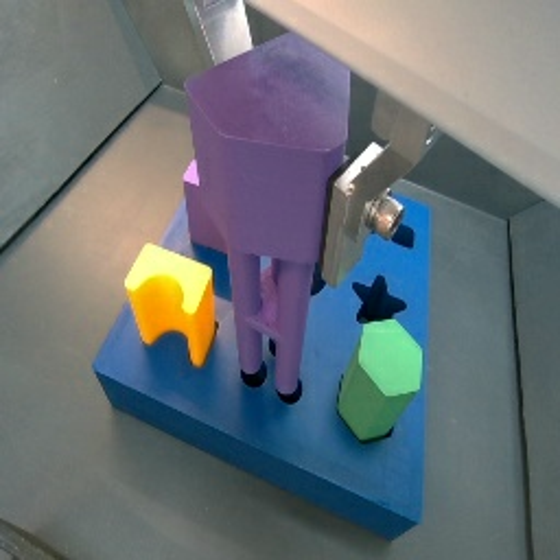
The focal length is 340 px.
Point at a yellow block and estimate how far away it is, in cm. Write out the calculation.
Pixel: (167, 289)
Edges: (157, 340), (189, 259)
Size in pixels = √((189 − 157)² + (340 − 259)²) = 87 px
True size ≈ 6.2 cm
Distance from the camera = focal length × true size ÷ size in pixels = 340 × 6.2 ÷ 87 = 24.2 cm
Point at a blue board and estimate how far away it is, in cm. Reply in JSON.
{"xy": [307, 449], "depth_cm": 22.0}
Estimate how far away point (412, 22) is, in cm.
6.8
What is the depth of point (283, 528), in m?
0.242
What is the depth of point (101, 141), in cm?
42.0
